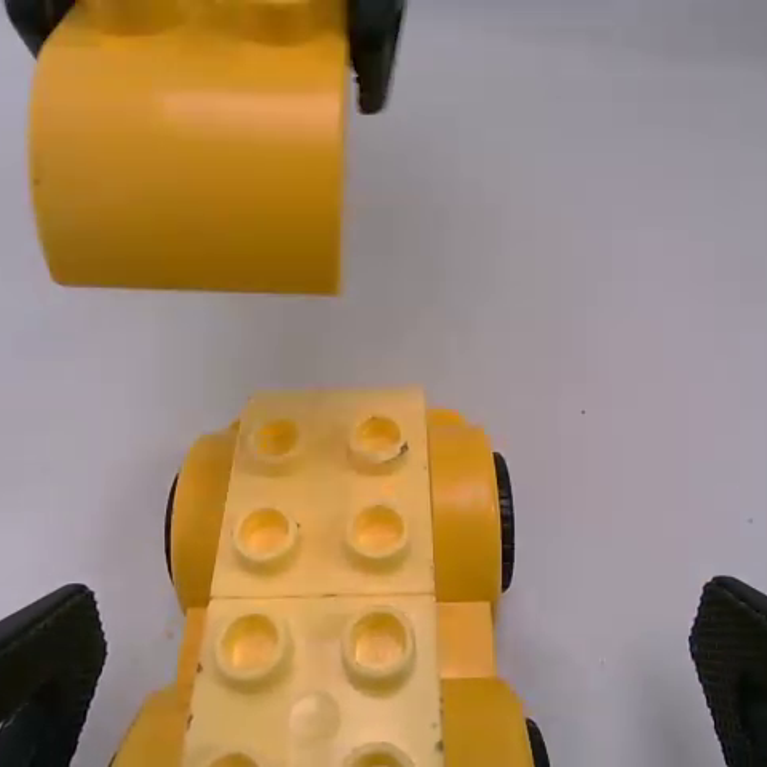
The off-center distance of the curved yellow block @ (187, 115) from the gripper centerline is 0.022 m to the left.
With respect to the fingers, the studded yellow block @ (320, 679) is located on the left.
Along the camera's viewing axis, the studded yellow block @ (320, 679) is 0.079 m out.
The distance between the lens and the curved yellow block @ (187, 115) is 0.063 m.
